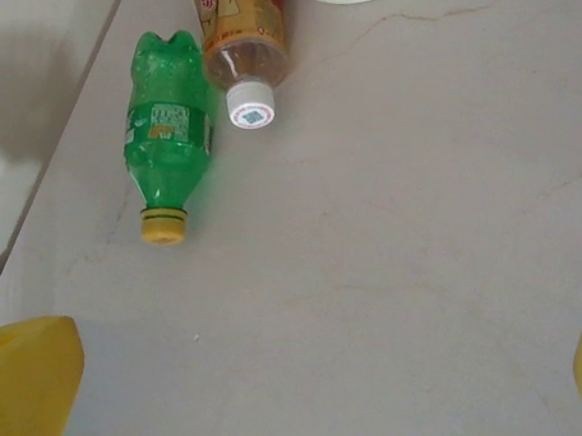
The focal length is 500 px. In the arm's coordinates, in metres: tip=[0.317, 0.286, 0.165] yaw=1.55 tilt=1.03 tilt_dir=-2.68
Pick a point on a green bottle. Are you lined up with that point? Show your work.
Green bottle: at (172, 97)
Spot straight below the gripper: (552, 359)
Gap right in the image ≈ -0.221 m
Gap up in the image ≈ 0.178 m
Image right, in the arm's axes = (cos(yaw), sin(yaw)) = (cos(1.55), sin(1.55)) = (0.021, 1.000)
Image up, in the arm's axes = (-sin(yaw), cos(yaw)) = (-1.000, 0.021)
Move = gap right × image right + gap up × image up = -0.221 × (0.021, 1.000) + 0.178 × (-1.000, 0.021) = (-0.183, -0.217) m
Target = tip + move = (0.317, 0.286) + (-0.183, -0.217) = (0.134, 0.069) m
Distance to move = √((-0.183)² + (-0.217)²) = 0.284 m
Lined up (within 0.02 m)? 0.284 ≥ 0.02, so no
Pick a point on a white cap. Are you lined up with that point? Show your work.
White cap: at (252, 110)
Spot straight below the gripper: (552, 359)
Gap right in the image ≈ -0.148 m
Gap up in the image ≈ 0.149 m
Image right, in the arm's axes = (cos(yaw), sin(yaw)) = (cos(1.55), sin(1.55)) = (0.021, 1.000)
Image up, in the arm's axes = (-sin(yaw), cos(yaw)) = (-1.000, 0.021)
Move = gap right × image right + gap up × image up = -0.148 × (0.021, 1.000) + 0.149 × (-1.000, 0.021) = (-0.152, -0.145) m
Target = tip + move = (0.317, 0.286) + (-0.152, -0.145) = (0.165, 0.141) m
Distance to move = √((-0.152)² + (-0.145)²) = 0.210 m
Lined up (within 0.02 m)? 0.210 ≥ 0.02, so no
